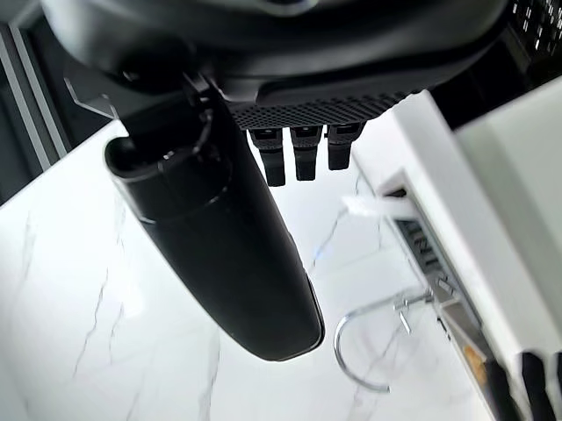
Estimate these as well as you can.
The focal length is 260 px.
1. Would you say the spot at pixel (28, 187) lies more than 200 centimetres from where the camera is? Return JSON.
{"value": false}
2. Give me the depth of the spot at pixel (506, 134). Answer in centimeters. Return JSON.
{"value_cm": 30.4}
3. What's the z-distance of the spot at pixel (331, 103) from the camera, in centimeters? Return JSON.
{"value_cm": 7.0}
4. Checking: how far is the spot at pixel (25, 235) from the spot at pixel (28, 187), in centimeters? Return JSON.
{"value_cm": 20.4}
